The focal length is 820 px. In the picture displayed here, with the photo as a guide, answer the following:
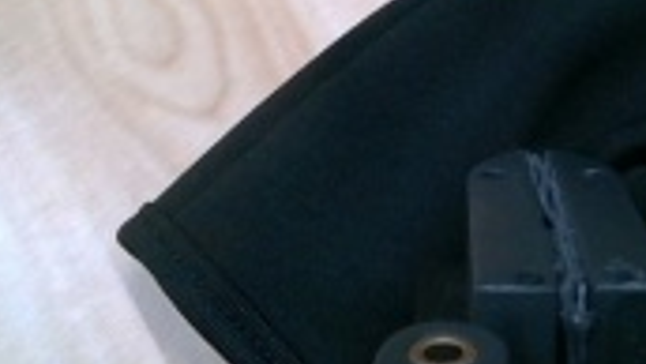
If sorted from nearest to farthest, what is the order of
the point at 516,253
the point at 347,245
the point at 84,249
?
the point at 516,253 → the point at 347,245 → the point at 84,249

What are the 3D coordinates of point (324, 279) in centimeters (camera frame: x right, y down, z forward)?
(0.1, 1.2, 10.2)

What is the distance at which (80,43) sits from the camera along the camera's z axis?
151 mm

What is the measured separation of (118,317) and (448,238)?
0.05 meters

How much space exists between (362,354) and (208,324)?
0.02m

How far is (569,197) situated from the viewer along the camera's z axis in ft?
0.28

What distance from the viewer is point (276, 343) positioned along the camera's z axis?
99 mm

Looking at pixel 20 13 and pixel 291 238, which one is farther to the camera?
pixel 20 13

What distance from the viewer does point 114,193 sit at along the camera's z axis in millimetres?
137

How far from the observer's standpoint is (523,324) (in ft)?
0.24

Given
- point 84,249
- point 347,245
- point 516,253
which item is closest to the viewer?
point 516,253

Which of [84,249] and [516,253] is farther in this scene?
[84,249]

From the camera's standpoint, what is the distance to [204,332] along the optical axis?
11.4 cm

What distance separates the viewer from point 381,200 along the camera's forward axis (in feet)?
0.35

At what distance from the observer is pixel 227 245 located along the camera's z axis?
0.349 ft

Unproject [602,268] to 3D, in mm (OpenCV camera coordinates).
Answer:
(26, 8, 72)

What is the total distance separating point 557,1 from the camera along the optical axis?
0.12 m

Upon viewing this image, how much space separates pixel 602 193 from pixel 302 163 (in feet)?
0.14

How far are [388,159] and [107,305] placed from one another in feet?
0.16

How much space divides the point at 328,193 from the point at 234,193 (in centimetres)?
1.2

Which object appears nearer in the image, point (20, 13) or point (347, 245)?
point (347, 245)

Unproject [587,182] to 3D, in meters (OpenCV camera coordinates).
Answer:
(0.030, 0.000, 0.089)

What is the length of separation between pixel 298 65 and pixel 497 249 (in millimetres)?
68
